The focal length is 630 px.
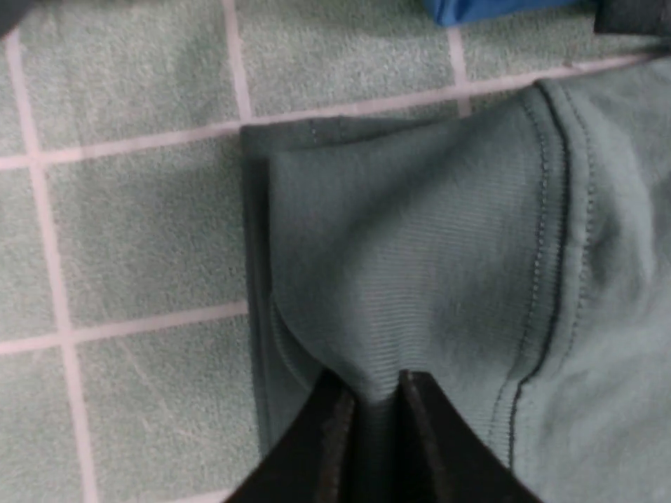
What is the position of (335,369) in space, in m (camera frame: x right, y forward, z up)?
(0.000, 0.109, -0.020)

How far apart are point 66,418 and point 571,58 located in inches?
5.62

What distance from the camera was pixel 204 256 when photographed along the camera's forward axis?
5.80 inches

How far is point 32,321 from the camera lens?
14.7 centimetres

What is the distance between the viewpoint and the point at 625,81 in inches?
5.76

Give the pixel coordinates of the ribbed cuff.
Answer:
[402,244]

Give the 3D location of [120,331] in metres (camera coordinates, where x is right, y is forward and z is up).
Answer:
(-0.049, 0.146, -0.018)

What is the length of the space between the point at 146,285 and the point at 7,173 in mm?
41

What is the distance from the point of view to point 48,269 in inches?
5.81

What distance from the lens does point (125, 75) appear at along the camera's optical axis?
149 mm

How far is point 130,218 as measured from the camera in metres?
0.147

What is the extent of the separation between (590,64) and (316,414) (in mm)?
107

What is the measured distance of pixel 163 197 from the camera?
0.147 metres

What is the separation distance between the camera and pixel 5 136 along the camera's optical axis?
0.489ft

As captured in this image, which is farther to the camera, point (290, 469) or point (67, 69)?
point (67, 69)

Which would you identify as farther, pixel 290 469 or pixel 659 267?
pixel 659 267

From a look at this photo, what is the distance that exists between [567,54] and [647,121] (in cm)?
2.4
